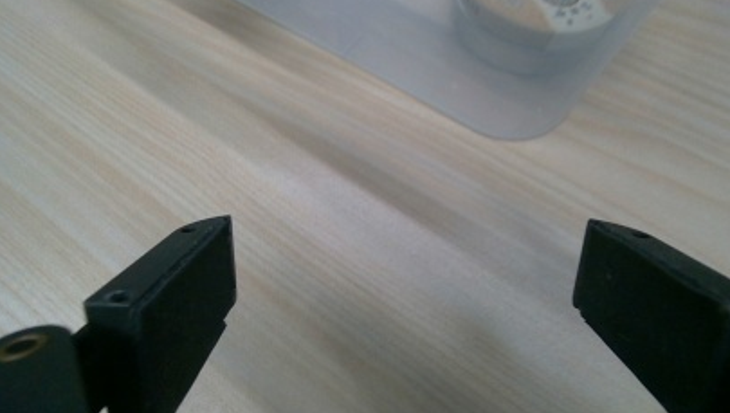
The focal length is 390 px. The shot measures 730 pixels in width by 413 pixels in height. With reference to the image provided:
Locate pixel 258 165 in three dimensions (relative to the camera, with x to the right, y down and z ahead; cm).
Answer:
(-4.1, -1.6, 15.0)

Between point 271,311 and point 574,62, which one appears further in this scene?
point 574,62

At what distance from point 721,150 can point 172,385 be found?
0.201m

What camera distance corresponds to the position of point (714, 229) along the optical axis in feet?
0.460

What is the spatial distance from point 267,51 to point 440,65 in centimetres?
7.7

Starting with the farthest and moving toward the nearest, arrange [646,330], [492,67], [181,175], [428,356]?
[492,67], [181,175], [428,356], [646,330]

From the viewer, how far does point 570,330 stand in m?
0.126

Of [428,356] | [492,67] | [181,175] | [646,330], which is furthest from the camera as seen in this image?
[492,67]

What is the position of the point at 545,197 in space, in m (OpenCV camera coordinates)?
(0.067, -0.003, 0.145)

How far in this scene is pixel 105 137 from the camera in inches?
6.11

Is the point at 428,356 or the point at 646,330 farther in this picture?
the point at 428,356

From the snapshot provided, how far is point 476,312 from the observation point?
0.128 meters

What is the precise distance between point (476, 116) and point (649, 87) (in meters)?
0.078

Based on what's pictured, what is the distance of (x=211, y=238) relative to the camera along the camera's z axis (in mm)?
79

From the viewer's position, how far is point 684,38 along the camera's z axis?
177 millimetres

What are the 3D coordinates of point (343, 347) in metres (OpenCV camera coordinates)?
(-0.007, 0.044, 0.124)

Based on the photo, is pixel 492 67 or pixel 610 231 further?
pixel 492 67

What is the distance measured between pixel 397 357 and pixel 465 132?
0.293ft

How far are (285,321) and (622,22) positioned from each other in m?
0.200

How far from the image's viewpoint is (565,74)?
168mm

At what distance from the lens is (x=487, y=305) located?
0.129 metres

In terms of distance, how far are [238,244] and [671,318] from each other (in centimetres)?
12.0

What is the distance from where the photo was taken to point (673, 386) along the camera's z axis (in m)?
0.067
